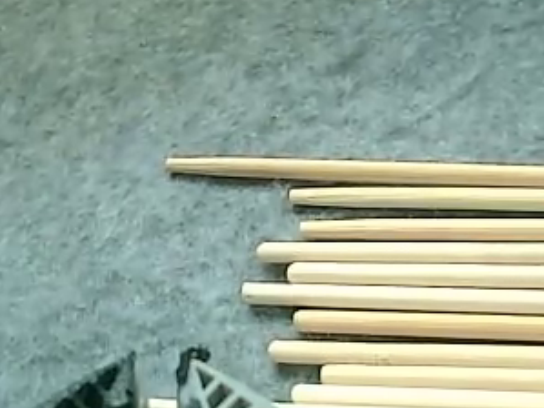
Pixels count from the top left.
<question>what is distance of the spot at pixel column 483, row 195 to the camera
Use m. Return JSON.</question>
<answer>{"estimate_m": 0.213}</answer>
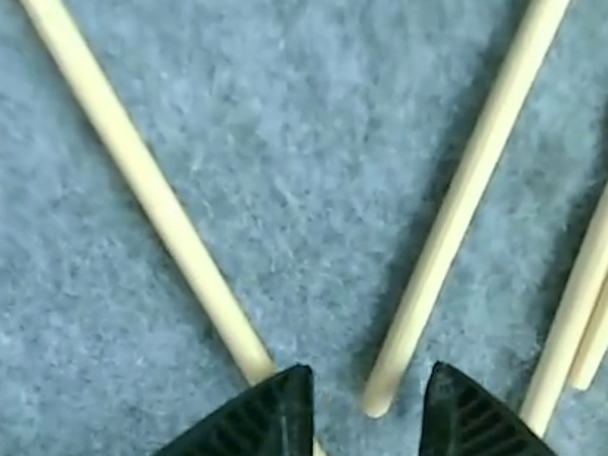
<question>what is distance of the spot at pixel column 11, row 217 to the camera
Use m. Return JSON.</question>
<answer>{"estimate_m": 0.121}</answer>
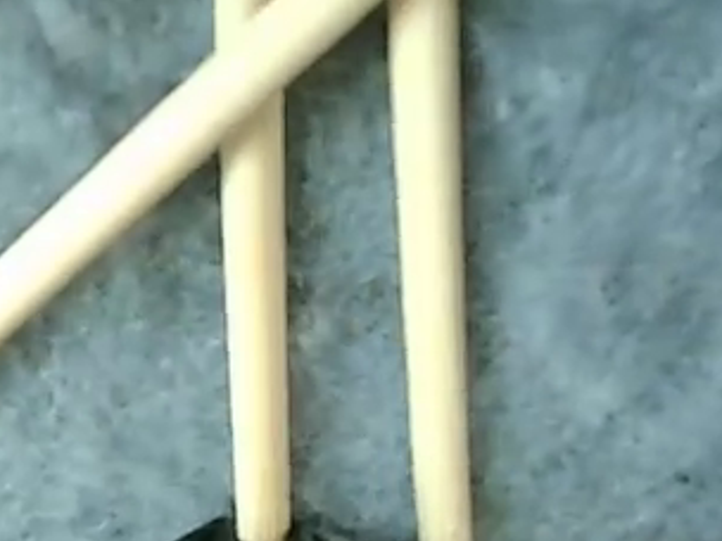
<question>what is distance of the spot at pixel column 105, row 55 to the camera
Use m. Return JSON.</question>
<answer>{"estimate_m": 0.094}</answer>
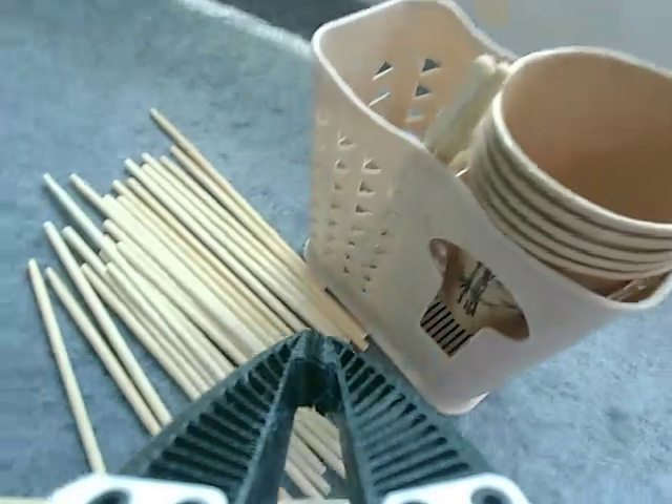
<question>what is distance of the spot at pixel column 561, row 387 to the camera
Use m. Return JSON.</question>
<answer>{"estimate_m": 0.281}</answer>
